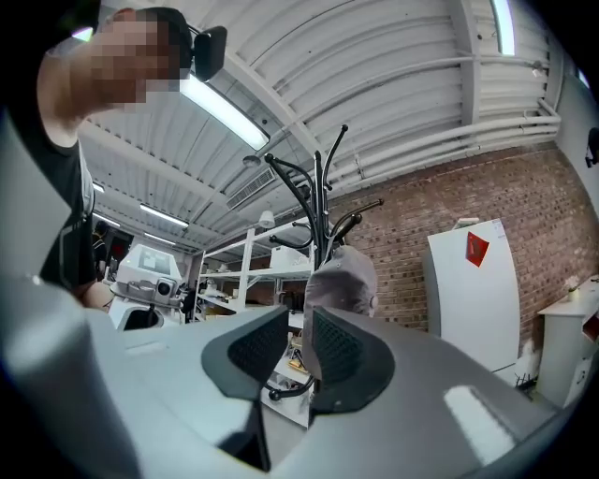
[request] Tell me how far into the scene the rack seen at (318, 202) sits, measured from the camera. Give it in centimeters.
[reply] 39.3 centimeters
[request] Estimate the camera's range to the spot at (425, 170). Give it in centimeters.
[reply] 122.8 centimeters
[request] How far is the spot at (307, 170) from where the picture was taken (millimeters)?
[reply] 1936 millimeters
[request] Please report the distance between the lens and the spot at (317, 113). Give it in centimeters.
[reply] 118.6 centimeters
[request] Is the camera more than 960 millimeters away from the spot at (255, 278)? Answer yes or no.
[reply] Yes
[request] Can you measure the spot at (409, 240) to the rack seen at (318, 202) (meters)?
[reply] 1.299 meters
